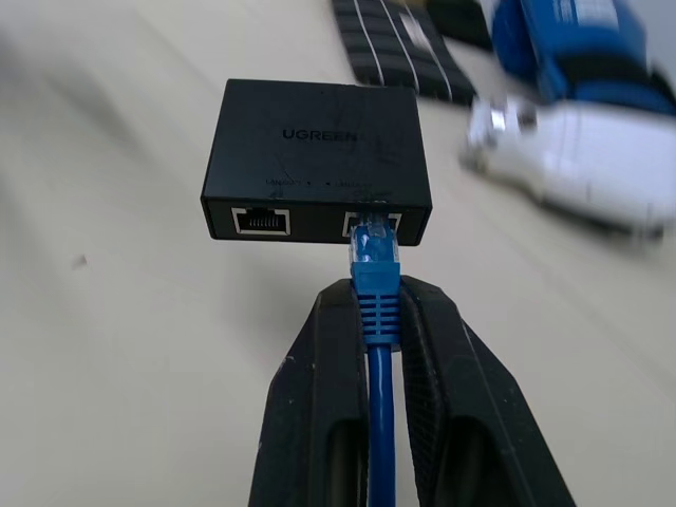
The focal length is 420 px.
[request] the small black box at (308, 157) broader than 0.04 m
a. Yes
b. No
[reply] a
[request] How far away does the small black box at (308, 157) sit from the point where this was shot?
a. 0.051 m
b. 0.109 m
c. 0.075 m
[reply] b
